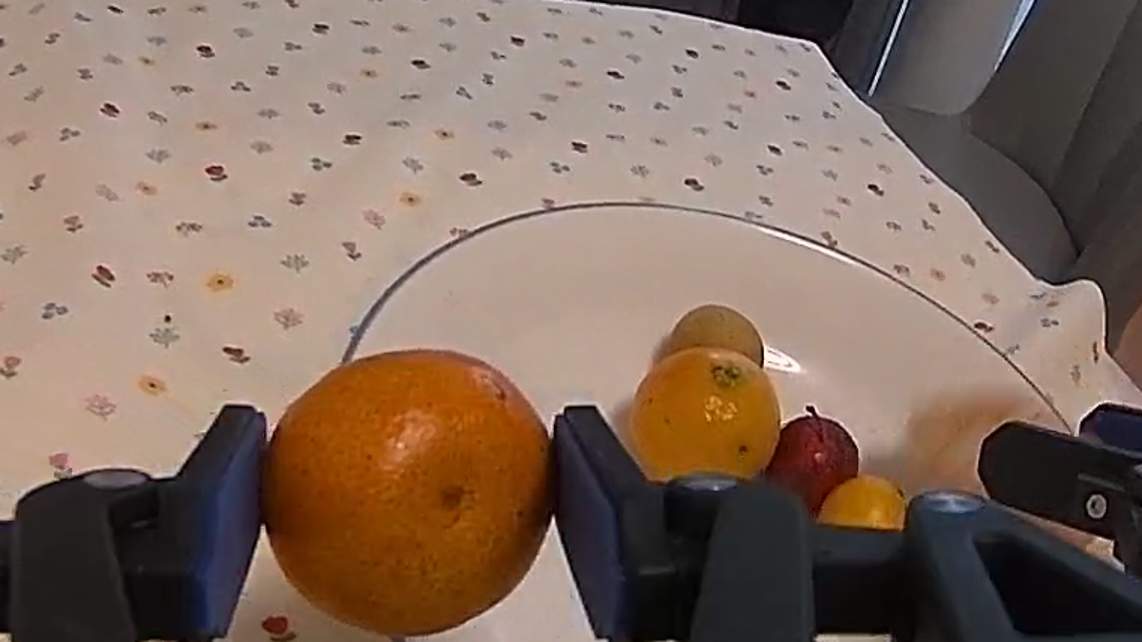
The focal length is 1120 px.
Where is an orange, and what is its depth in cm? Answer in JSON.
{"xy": [405, 480], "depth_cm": 13.1}
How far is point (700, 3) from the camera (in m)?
1.219
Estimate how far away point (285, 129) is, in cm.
40.1
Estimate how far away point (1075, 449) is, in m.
0.200
